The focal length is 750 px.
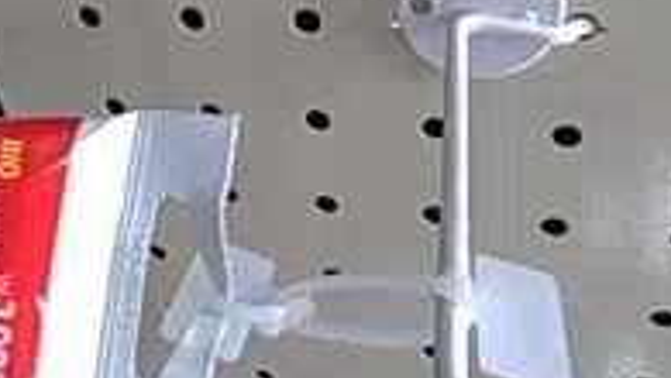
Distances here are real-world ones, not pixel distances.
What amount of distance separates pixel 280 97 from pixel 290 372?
11.9cm

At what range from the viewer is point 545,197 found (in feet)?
0.64

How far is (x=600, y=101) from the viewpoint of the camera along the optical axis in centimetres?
17.4

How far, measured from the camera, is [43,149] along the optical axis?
11.0 centimetres

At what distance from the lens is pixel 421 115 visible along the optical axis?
7.29 inches

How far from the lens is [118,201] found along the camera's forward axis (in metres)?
0.11

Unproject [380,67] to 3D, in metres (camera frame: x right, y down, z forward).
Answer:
(0.010, -0.029, 0.178)

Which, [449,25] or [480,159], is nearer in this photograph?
[449,25]

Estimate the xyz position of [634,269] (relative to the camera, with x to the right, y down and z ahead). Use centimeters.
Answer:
(7.4, 1.9, 20.6)

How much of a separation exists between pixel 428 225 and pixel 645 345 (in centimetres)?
6.8

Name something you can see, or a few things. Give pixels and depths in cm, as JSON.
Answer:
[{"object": "hook", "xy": [455, 163], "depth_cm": 12.8}]

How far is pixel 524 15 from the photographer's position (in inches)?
6.25

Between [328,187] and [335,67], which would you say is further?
[328,187]

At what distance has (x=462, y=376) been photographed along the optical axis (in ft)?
0.33

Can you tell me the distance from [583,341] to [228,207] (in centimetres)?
10.6

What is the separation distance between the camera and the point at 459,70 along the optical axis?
0.15 meters

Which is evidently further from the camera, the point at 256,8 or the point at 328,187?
the point at 328,187

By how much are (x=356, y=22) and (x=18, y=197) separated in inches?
3.58
